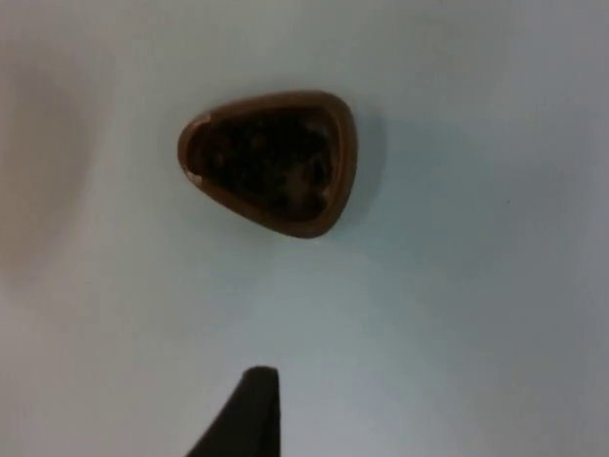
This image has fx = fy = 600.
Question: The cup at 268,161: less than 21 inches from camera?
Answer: Yes.

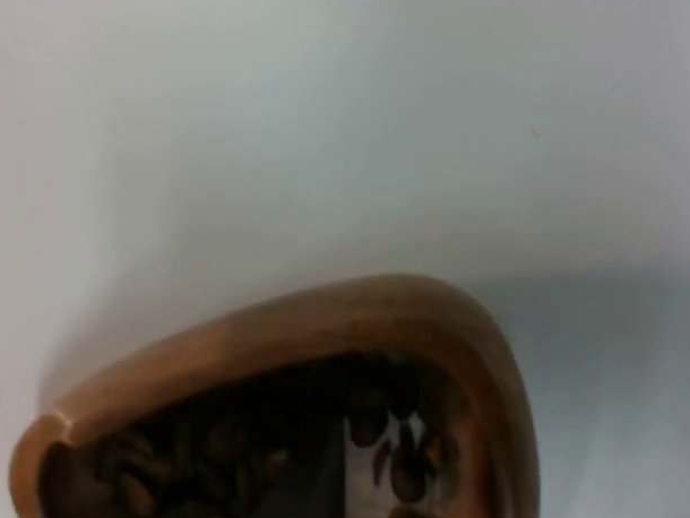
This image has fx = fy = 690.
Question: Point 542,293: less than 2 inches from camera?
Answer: No.

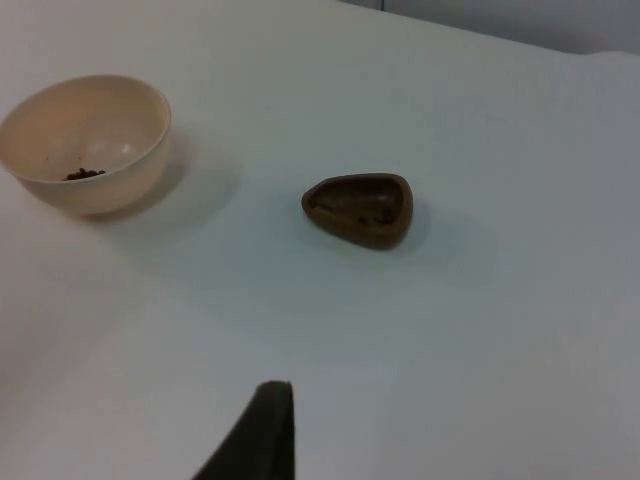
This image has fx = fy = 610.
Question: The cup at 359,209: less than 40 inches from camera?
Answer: Yes.

